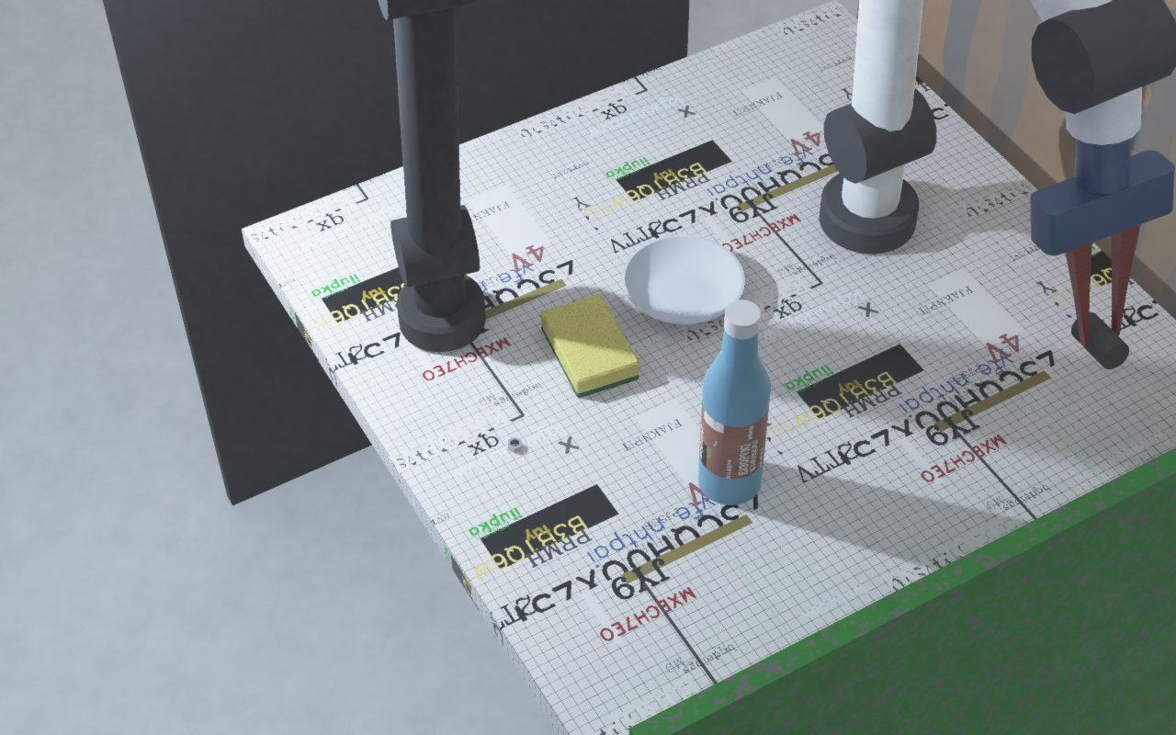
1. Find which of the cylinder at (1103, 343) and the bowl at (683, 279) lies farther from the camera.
The bowl.
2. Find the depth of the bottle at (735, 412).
Approx. 1.66 metres.
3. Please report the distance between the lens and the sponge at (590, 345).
Approx. 1.86 metres.
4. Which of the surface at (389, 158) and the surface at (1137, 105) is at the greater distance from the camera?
The surface at (389, 158).
